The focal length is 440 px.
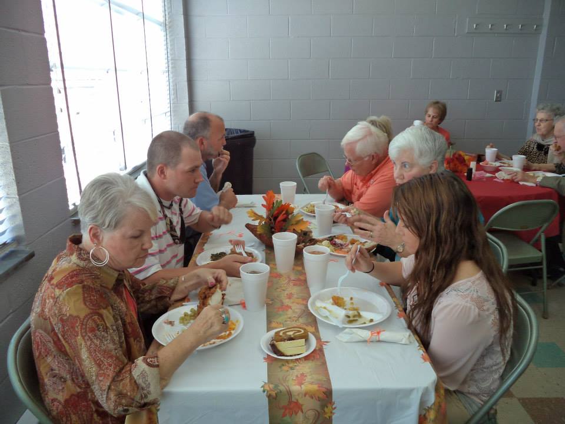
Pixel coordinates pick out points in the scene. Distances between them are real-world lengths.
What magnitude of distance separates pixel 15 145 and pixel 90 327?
0.91 m

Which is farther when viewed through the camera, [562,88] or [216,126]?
[562,88]

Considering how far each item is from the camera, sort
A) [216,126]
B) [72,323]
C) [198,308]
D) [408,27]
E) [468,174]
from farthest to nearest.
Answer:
[408,27]
[468,174]
[216,126]
[198,308]
[72,323]

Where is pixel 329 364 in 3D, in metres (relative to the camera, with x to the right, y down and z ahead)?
(0.13, 0.41, 1.18)

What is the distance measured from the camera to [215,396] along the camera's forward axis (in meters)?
1.09

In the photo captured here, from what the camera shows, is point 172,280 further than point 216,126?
No

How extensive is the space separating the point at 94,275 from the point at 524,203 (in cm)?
252

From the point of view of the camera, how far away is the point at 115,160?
329cm

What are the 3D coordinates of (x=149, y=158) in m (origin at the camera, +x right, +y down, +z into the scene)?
(-0.61, -0.25, 2.05)

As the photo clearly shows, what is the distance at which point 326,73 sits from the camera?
4.91 metres

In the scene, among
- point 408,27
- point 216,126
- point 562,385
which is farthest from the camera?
point 408,27

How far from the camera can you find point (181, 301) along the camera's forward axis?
1590 millimetres

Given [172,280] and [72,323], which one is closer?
[72,323]

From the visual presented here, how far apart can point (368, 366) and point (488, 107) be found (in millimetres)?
4704

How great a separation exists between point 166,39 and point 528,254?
13.1ft

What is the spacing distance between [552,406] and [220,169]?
2396 millimetres

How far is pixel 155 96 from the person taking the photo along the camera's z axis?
4.43 meters

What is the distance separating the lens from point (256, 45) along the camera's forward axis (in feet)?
15.8

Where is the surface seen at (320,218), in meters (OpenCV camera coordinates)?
(0.19, 0.03, 2.20)

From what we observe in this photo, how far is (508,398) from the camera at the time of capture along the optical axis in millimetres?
2305

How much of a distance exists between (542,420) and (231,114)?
13.2ft

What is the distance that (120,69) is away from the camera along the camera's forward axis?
11.2ft

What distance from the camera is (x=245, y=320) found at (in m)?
1.42
